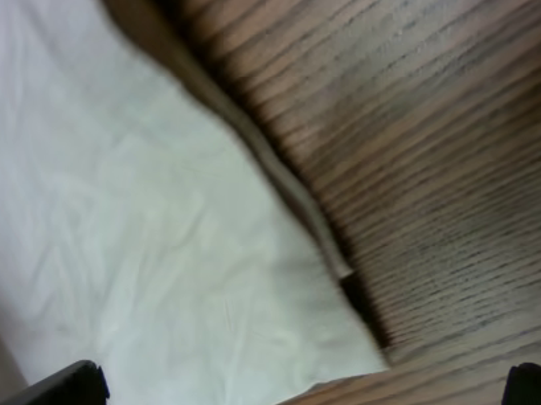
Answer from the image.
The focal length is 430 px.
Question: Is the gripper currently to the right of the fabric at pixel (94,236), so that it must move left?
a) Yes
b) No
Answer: a)

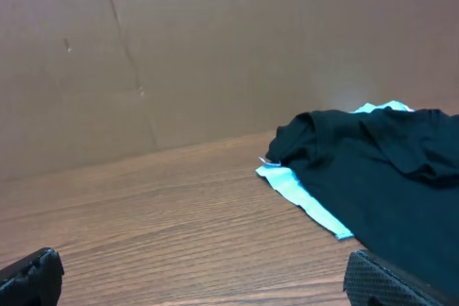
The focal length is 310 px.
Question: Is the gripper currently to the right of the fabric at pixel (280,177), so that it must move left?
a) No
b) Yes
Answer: a)

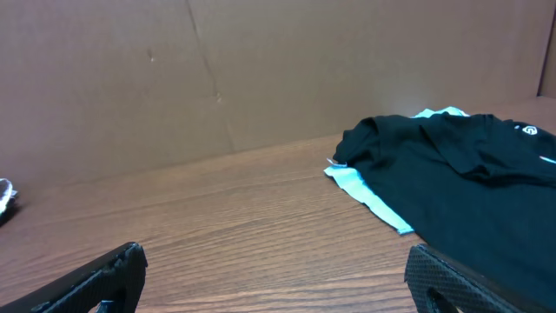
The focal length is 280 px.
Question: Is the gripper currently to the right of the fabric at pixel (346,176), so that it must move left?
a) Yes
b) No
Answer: b)

